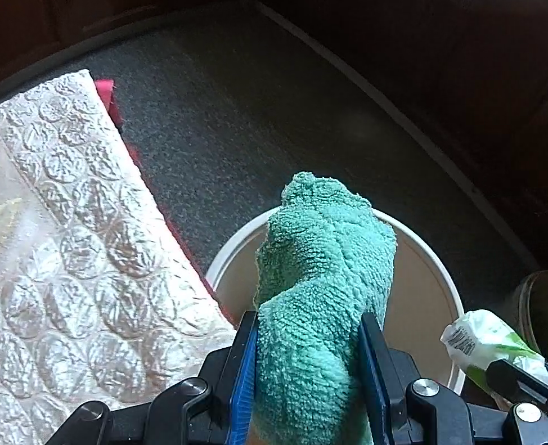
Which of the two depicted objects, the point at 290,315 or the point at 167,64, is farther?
the point at 167,64

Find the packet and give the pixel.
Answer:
[482, 342]

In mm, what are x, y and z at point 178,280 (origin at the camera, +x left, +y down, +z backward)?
(56, 33, -194)

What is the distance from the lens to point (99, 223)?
8.08 inches

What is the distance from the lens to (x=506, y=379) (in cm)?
14.3

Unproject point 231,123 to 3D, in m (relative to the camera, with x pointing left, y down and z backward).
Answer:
(0.131, -0.298, -1.016)

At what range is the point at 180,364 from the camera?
165 millimetres

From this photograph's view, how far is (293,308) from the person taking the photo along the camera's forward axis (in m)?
0.11

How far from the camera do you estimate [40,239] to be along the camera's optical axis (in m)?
0.19

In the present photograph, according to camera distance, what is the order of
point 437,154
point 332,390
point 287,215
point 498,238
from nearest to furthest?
1. point 332,390
2. point 287,215
3. point 498,238
4. point 437,154

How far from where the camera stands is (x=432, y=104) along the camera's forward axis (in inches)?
38.54

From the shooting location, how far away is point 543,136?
714mm

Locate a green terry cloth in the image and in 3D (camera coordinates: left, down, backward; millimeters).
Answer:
(324, 322), at (-16, 31, -105)

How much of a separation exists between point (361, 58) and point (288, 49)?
31.3cm

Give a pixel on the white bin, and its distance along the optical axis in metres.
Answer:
(430, 278), 0.350 metres

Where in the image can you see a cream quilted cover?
[3,267]

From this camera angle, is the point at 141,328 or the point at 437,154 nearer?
the point at 141,328

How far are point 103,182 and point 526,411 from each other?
9.88 inches

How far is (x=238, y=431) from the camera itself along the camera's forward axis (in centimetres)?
6.9

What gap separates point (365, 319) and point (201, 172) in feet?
2.79

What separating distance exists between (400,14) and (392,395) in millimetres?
1124
